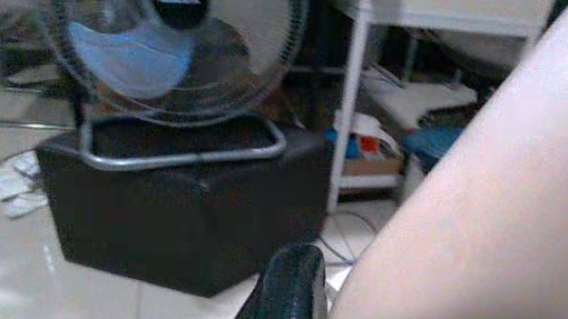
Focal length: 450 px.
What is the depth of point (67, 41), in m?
0.708
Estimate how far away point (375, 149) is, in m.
1.254
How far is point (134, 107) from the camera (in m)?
0.789
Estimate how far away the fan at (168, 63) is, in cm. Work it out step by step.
Actual size ~ 37.1 cm
Endpoints: (64, 63), (290, 63)
Apparent size = 290 - 64 = 226 px
Depth = focal length * actual size / apparent size = 450 * 37.1 / 226 = 73.9 cm
